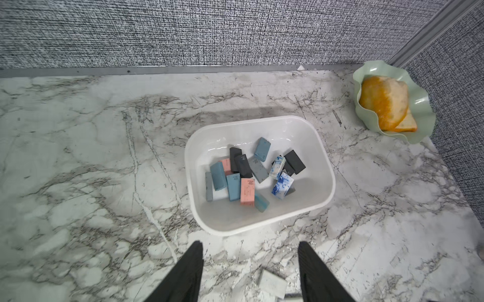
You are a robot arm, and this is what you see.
**Question:** For alignment with the teal-blue eraser at pixel 234,177, what lateral step should the arm take? Use inches.
**Answer:** left by 0.9in

**Question:** Give the along-axis distance from the fingertip plane to the black eraser at pixel 293,159. Use inches.
**Answer:** about 9.5in

**Question:** sideways move needed to align with the black eraser at pixel 293,159? Use inches.
**Answer:** right by 3.7in

**Question:** how far to the pink eraser at pixel 247,184 from the fingertips
Use inches.
**Answer:** about 7.7in

**Question:** Advance the TCP 4.7in along its approach direction: would it remain short of the teal-blue eraser at pixel 234,177? Reply YES or NO.
**Answer:** YES

